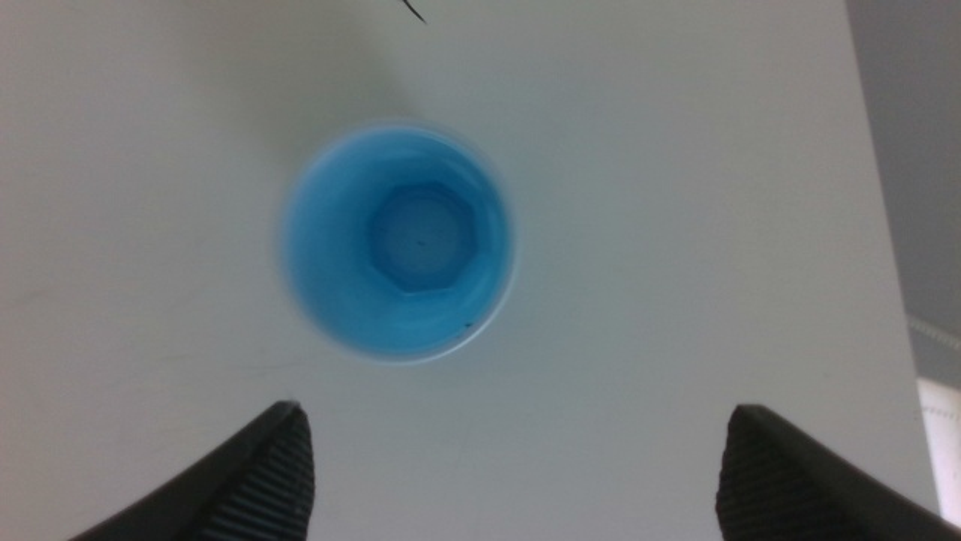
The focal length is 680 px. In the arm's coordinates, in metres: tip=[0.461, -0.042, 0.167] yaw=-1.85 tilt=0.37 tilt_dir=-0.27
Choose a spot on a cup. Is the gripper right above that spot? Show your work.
Cup: pixel (398, 242)
Spot straight below the gripper: (496, 359)
Offset right in the picture: about -0.041 m
Offset up in the picture: about 0.048 m
Picture right, in the arm's axes = (cos(yaw), sin(yaw)) = (cos(-1.85), sin(-1.85)) = (-0.276, -0.961)
Picture up, in the arm's axes = (-sin(yaw), cos(yaw)) = (0.961, -0.276)
Move = offset right * picture right + offset up * picture up = -0.041 * (-0.276, -0.961) + 0.048 * (0.961, -0.276) = (0.057, 0.026) m
Target = tip + move = (0.461, -0.042) + (0.057, 0.026) = (0.518, -0.016) m
Length of the move = sqrt(0.057^2 + 0.026^2) = 0.063 m
Lined up (within 0.02 m)? 0.063 >= 0.02, so no
